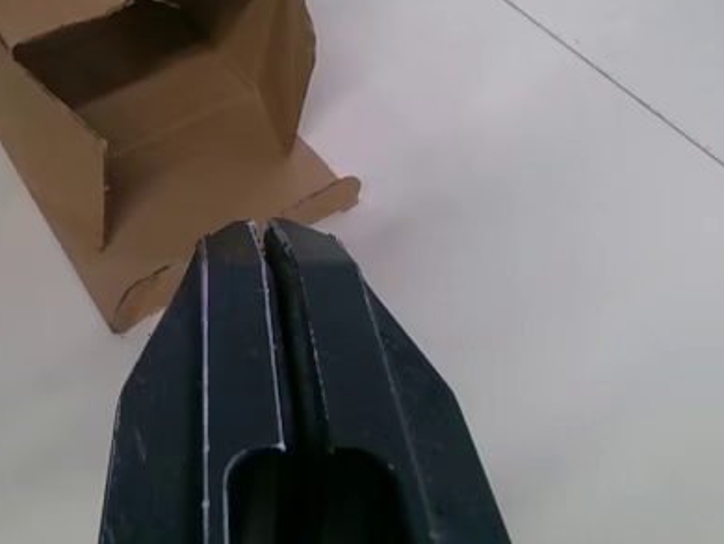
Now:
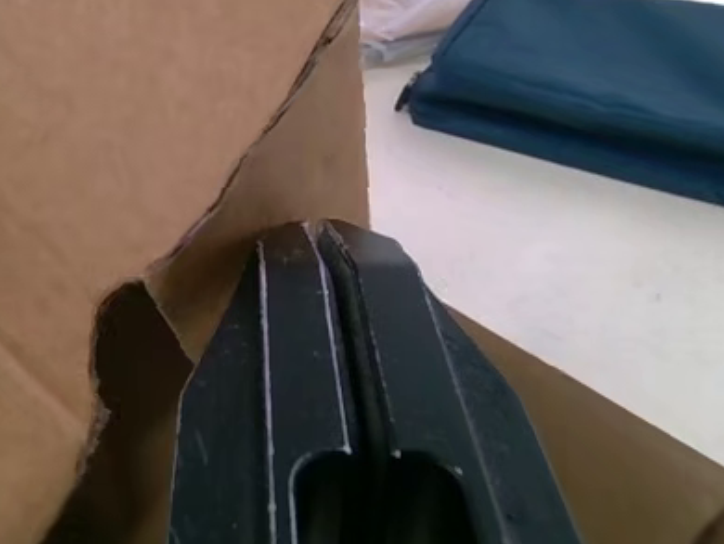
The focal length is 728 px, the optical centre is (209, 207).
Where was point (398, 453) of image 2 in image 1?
on the gripper
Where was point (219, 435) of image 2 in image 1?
on the gripper
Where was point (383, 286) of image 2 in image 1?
on the gripper
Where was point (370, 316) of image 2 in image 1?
on the gripper
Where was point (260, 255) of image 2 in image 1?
on the gripper
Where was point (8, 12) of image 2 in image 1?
out of view
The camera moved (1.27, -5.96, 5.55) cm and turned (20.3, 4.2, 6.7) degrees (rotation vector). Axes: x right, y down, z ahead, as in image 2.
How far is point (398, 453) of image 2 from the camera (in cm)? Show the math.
In image 1: it moves with the camera, so can't triangulate
Depth by eye ~ 5.9 cm
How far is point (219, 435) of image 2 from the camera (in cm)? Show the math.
In image 1: it moves with the camera, so can't triangulate
Depth by eye ~ 6.0 cm
